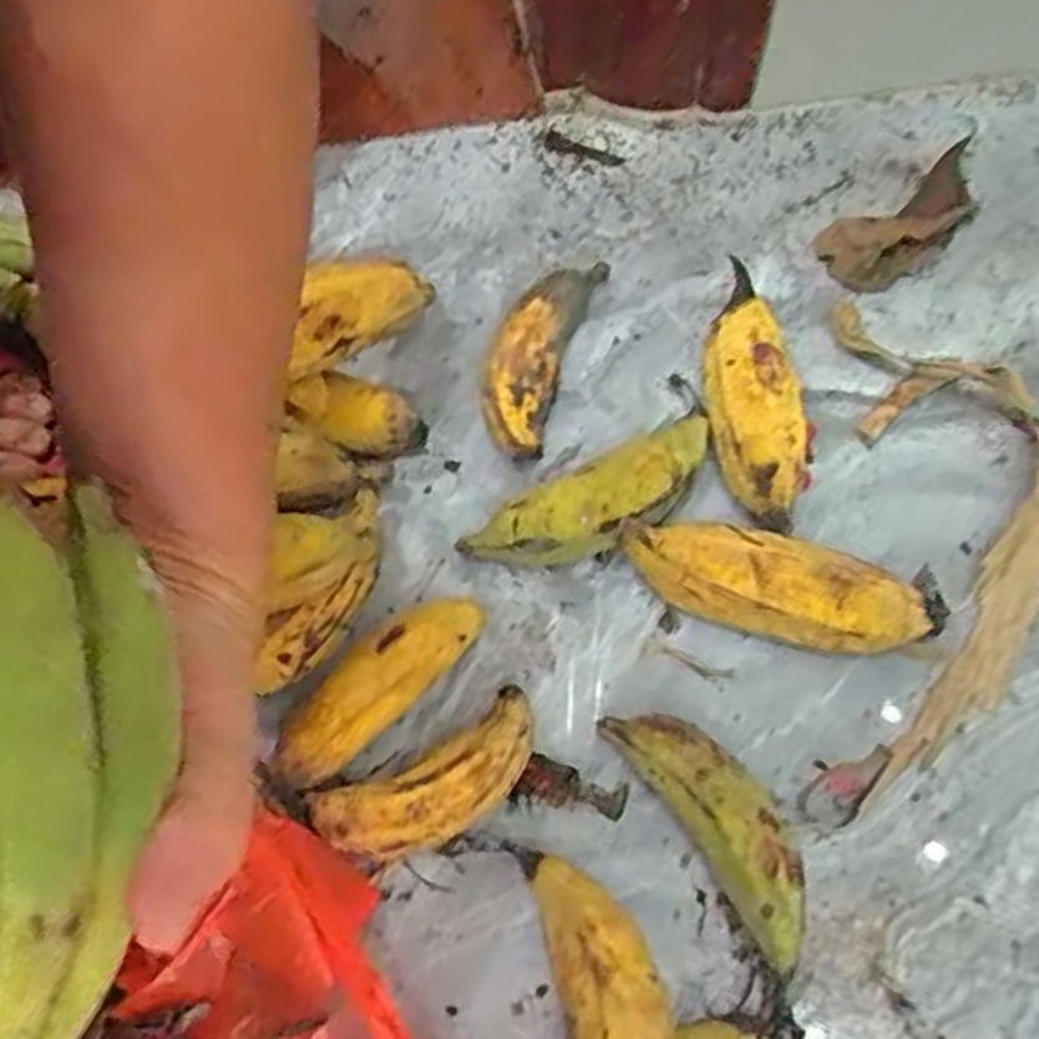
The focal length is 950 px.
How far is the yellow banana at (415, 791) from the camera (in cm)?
35.3
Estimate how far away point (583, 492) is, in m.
0.385
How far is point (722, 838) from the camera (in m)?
0.331
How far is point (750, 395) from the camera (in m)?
0.409
